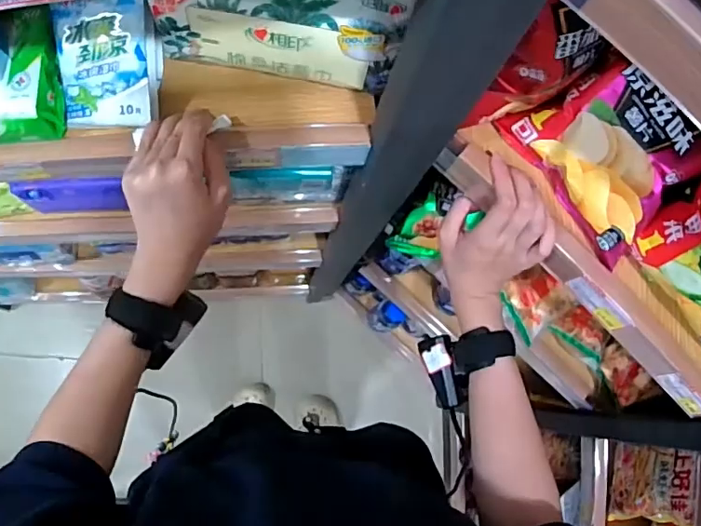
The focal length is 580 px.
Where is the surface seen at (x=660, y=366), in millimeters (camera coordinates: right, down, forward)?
(287, 102, 468)

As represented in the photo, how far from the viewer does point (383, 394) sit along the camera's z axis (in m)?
1.39

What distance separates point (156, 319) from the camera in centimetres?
39.2

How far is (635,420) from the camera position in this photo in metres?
0.56

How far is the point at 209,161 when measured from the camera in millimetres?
406

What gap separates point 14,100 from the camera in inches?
14.44

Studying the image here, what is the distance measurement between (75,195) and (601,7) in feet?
1.81

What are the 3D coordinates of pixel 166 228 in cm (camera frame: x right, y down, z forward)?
(-12.7, -2.3, 38.4)

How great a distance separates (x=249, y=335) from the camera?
4.328ft

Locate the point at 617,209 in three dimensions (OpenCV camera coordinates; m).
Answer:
(0.215, -0.037, 0.423)

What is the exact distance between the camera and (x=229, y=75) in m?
0.46

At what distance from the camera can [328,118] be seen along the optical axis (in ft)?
1.50

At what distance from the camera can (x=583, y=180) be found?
42.9 centimetres
